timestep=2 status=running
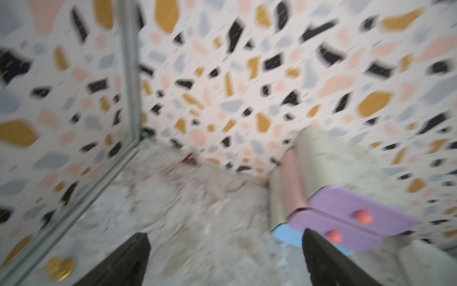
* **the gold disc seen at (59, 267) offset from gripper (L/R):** 27.8 cm left
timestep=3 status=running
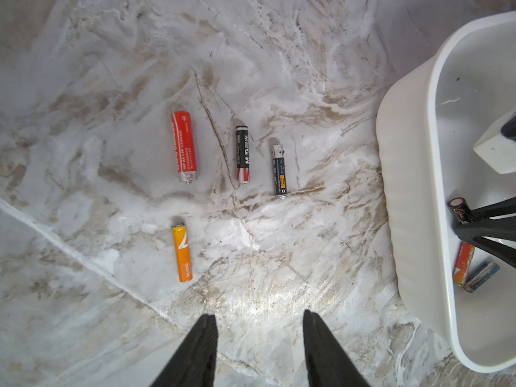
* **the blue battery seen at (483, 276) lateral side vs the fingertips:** right
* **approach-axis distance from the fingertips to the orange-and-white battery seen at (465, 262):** 11.6 cm
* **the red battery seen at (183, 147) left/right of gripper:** left
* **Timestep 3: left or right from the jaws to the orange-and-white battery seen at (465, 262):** right
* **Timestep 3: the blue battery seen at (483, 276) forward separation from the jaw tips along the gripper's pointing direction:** 11.5 cm
